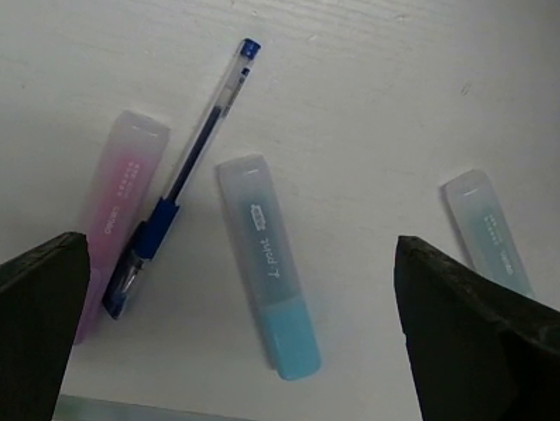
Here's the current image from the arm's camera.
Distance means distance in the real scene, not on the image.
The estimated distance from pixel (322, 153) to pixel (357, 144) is 1.8 centimeters.
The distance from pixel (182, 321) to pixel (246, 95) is 11.8 centimeters.
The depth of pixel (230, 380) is 29.9 centimeters.
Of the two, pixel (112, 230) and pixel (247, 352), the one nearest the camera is pixel (112, 230).
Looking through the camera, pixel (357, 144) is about 27.3 centimeters away.
